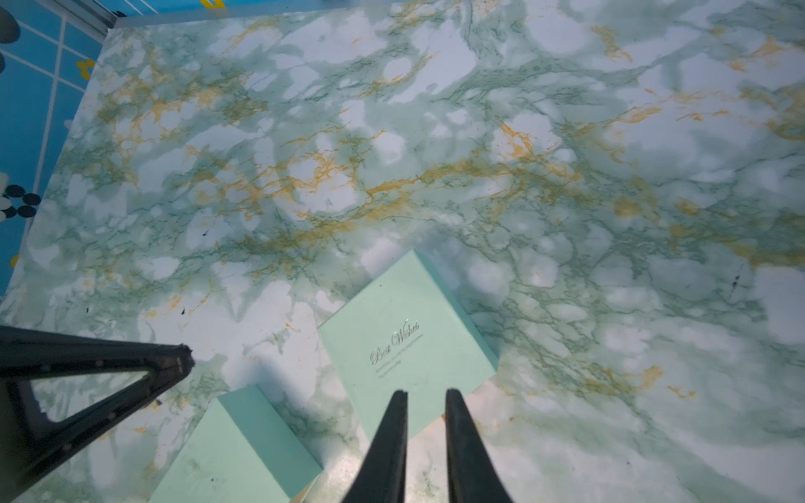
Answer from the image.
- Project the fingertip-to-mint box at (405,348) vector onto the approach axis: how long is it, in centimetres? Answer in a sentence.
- Along the gripper's pointing direction, the mint box at (405,348) lies ahead of the fingertips by 7.2 centimetres.
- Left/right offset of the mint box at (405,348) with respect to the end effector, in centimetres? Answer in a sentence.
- The horizontal offset in the image from the tool tip to the mint box at (405,348) is 0.9 centimetres to the left.
